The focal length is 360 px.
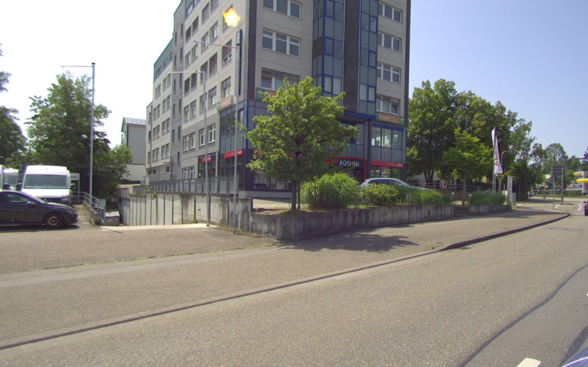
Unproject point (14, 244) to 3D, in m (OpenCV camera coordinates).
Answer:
(-7.85, 1.66, 9.80)

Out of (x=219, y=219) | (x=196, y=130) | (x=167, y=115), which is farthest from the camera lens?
(x=167, y=115)

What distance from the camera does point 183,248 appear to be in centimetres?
994

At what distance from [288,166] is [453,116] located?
2338 inches

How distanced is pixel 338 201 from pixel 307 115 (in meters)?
3.87

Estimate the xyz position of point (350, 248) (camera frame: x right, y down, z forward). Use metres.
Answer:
(1.49, 1.68, 9.68)

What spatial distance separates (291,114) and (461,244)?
637 centimetres

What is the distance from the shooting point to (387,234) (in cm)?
1234

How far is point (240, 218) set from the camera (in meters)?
14.4

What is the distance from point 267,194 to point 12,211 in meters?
17.6

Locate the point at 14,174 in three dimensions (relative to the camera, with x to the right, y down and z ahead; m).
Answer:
(-17.62, -0.55, 22.10)

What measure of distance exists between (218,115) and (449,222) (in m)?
22.3

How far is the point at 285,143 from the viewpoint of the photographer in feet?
38.1

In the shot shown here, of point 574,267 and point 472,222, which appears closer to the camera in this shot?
point 574,267

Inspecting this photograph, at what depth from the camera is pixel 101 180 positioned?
172 feet

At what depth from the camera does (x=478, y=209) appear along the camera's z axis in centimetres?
2417

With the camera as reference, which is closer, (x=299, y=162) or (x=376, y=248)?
(x=376, y=248)

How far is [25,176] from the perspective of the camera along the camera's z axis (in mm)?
16587

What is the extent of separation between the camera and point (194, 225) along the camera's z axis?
16.4 metres

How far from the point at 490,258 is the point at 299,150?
6851 millimetres

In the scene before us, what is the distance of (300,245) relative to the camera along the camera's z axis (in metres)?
10.4

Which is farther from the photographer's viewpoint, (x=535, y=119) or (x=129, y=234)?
(x=535, y=119)

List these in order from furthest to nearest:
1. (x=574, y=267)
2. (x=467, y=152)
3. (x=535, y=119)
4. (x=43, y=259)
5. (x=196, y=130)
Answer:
(x=535, y=119)
(x=196, y=130)
(x=467, y=152)
(x=43, y=259)
(x=574, y=267)
